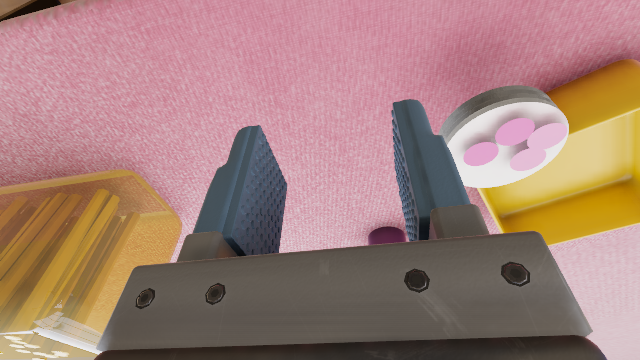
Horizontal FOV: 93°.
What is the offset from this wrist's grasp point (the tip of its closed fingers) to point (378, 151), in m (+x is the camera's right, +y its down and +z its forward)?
(0.072, -0.025, 0.276)

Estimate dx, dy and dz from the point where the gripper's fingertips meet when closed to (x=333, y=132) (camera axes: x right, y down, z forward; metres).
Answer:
(0.012, -0.047, 0.254)

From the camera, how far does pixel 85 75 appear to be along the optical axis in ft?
1.100

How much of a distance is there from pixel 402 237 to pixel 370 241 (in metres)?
0.055

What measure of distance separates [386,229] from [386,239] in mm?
20

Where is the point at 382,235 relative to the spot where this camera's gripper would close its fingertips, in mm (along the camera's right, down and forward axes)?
(101, 108, 391)

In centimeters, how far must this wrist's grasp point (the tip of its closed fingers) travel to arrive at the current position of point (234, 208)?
5.3

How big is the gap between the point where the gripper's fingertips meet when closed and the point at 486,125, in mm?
180

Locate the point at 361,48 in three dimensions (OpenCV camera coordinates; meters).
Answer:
(0.041, -0.131, 0.305)

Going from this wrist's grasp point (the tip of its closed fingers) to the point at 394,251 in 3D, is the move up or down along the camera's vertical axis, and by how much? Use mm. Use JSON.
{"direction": "down", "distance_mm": 28}

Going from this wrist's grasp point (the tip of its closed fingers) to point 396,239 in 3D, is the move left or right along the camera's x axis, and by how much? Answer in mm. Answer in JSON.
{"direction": "right", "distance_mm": 124}

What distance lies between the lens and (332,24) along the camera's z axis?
28.9 cm

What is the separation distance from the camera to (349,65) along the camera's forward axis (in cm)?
31.9

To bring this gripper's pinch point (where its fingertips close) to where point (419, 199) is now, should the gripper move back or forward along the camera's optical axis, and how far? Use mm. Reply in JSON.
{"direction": "back", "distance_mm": 50}

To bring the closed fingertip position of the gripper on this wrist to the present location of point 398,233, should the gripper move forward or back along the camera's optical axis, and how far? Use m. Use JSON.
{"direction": "forward", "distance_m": 0.394}

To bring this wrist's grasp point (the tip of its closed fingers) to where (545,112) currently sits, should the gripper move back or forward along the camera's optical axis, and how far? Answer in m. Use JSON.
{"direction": "forward", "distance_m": 0.108}

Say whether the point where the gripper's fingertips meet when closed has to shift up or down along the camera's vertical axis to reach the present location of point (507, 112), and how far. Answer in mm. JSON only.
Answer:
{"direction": "up", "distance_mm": 40}

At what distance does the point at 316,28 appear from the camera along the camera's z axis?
292 millimetres

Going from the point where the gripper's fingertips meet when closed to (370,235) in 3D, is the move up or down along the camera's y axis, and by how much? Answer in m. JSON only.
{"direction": "down", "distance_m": 0.112}
